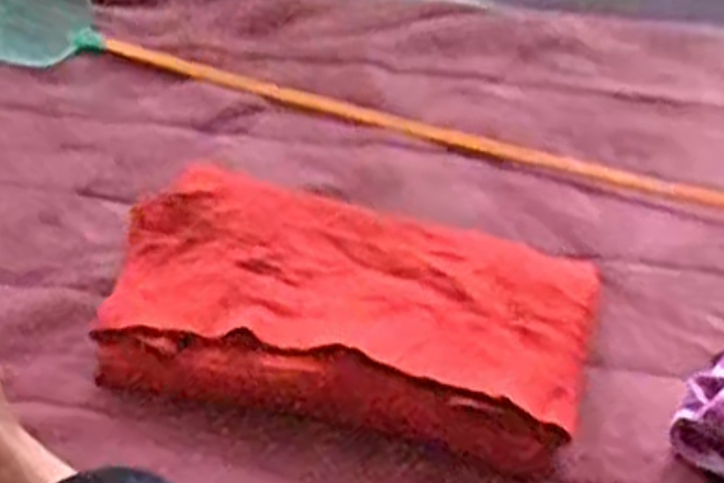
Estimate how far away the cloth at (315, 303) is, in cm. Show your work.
Edge pixels: (122, 264), (586, 365)
Physical size ≈ 32.1 cm
Apparent size = sqrt((586 - 122)^2 + (365 - 264)^2) = 475 px
Focal length ≈ 1210 px
Distance from the camera = focal length * physical size / apparent size = 1210 * 32.1 / 475 = 81.8 cm
